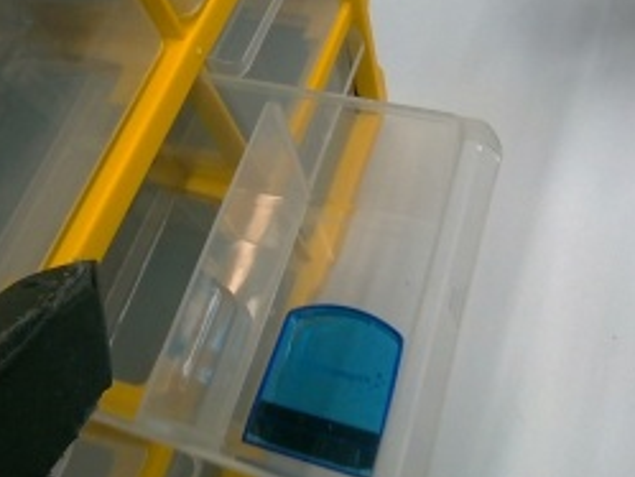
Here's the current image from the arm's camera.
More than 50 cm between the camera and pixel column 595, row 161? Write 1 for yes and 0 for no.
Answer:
0
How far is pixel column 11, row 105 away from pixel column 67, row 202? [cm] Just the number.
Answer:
3.0
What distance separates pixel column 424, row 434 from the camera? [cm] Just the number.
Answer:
14.3
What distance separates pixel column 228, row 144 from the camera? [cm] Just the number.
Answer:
23.3
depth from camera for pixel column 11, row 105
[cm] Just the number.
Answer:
14.1
